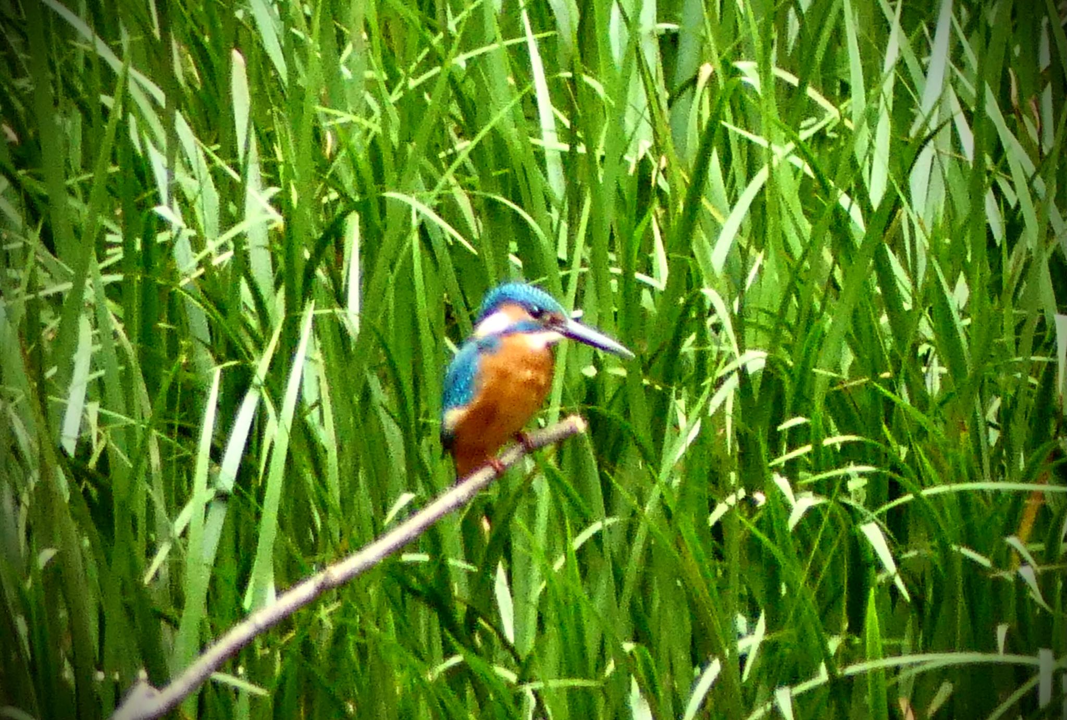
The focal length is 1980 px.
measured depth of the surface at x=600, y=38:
110.4cm.
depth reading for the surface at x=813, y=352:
104.1cm.
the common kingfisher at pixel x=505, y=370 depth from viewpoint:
98.3cm.
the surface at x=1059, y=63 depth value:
112.5cm.
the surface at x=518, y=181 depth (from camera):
107.8cm.
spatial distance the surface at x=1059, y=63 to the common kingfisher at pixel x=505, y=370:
38.6cm.
